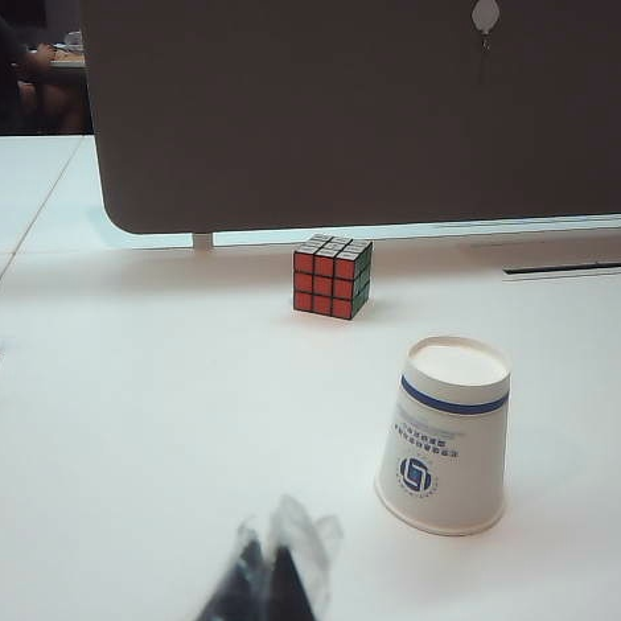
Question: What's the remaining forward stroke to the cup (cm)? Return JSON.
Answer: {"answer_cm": 16}

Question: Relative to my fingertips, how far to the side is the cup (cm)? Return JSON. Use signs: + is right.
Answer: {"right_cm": 7}

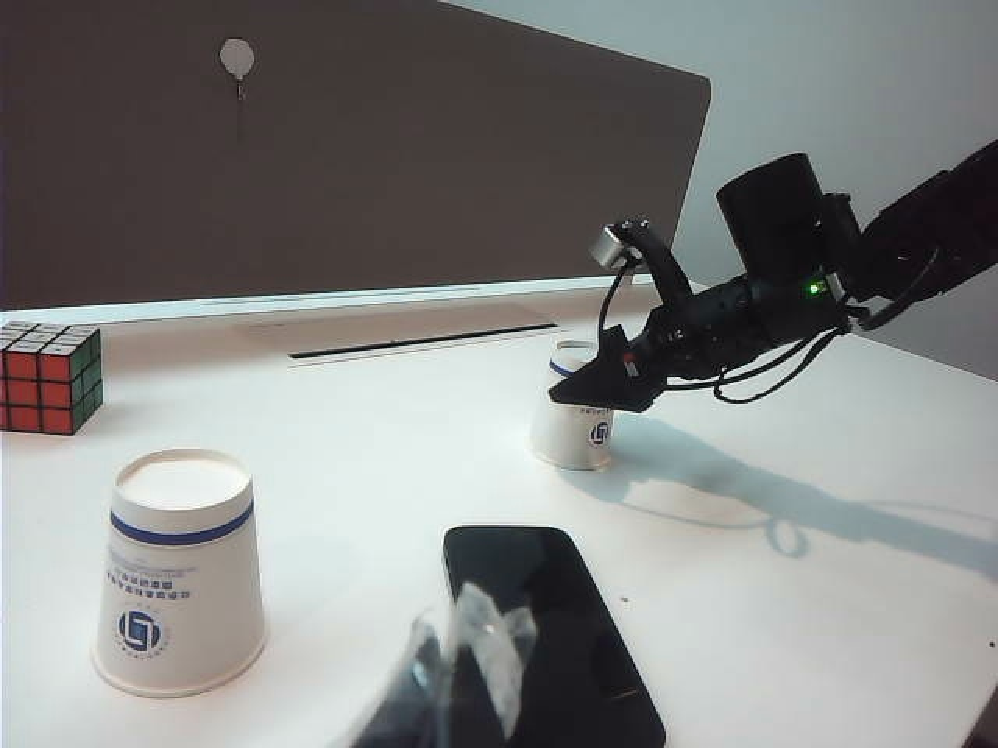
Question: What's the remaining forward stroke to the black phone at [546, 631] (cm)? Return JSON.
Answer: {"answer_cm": 19}

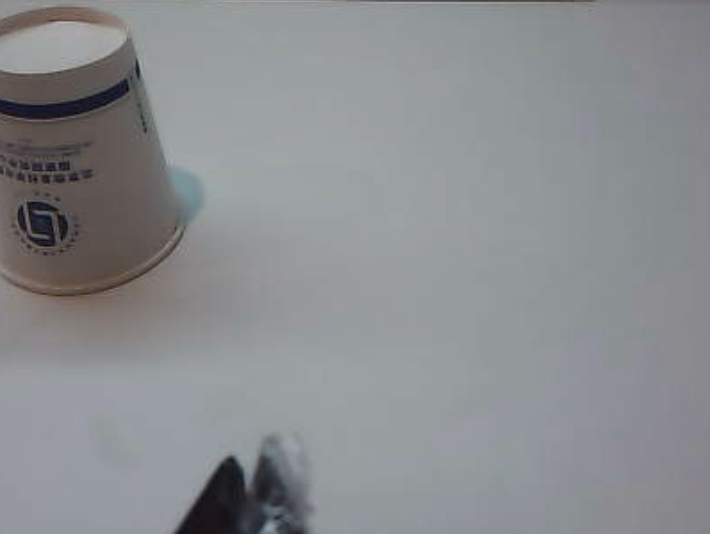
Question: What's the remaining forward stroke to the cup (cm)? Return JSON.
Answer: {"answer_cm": 17}

